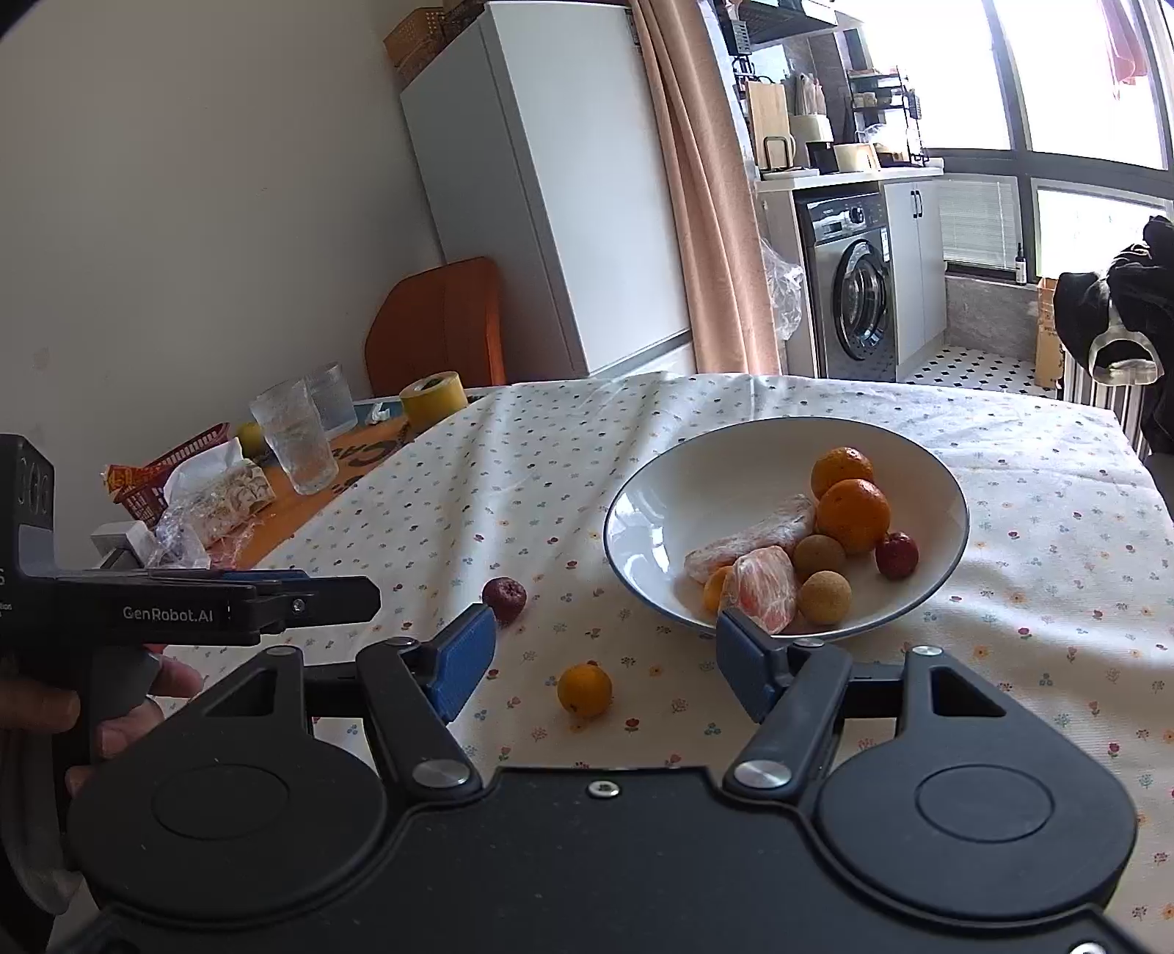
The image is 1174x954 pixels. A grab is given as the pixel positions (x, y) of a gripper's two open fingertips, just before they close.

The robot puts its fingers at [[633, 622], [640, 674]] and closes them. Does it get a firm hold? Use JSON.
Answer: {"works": false, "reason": "misses"}

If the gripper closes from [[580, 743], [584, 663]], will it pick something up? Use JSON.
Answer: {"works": true}

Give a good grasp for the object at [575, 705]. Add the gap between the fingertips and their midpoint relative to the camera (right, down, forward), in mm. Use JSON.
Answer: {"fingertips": [[548, 704], [629, 694]], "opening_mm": 40, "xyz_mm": [-7, 103, 248]}

